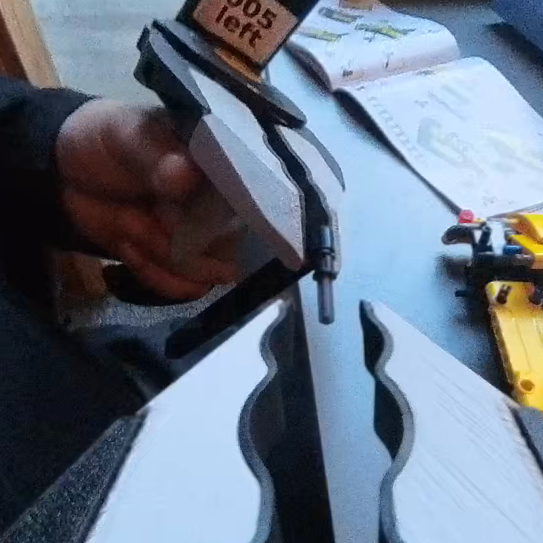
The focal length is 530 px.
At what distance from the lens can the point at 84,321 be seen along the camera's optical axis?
120.8 centimetres

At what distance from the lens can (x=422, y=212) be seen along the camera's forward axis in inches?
13.19

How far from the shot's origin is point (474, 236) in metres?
0.267

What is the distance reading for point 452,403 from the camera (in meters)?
0.092

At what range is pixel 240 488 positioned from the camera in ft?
0.250

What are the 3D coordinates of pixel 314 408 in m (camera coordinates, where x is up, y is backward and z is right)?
(-0.065, -0.239, 0.021)

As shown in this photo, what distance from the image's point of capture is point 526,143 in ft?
1.256

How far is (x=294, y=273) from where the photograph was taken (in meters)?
0.175

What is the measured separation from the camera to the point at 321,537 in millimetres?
201

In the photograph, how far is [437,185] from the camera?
35.1cm

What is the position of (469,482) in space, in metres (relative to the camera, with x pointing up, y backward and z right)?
(-0.032, -0.074, 0.031)
